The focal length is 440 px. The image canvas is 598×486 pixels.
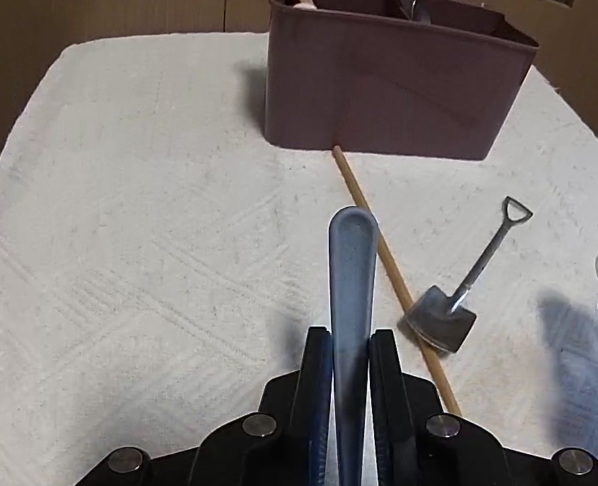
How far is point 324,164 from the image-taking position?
0.296m

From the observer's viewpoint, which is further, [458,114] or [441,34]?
[458,114]

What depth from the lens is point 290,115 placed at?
0.927ft

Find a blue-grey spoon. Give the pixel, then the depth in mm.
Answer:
(349,270), 123 mm

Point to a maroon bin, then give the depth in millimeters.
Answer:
[395,86], 266 millimeters

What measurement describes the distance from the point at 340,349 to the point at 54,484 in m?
0.144

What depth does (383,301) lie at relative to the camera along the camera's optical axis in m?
0.226

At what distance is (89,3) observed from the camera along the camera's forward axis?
384 mm

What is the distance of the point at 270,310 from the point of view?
217mm

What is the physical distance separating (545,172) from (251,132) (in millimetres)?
244

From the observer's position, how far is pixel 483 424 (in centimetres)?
18.2

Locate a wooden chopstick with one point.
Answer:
[387, 266]

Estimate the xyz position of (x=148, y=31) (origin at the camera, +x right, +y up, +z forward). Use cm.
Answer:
(-17.3, 23.1, 42.4)

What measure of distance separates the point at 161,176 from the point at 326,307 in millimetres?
138

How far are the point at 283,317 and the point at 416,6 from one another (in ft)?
0.736

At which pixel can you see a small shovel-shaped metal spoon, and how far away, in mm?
[453, 304], 227 mm

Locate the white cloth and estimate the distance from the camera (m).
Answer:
[132, 241], 0.235 m

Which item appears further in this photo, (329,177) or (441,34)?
(329,177)

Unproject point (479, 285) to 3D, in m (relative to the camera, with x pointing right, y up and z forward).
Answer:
(0.105, -0.025, 0.239)

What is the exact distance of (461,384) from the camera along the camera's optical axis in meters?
0.197

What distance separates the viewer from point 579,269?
25.3cm

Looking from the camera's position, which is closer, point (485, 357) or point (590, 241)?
point (485, 357)
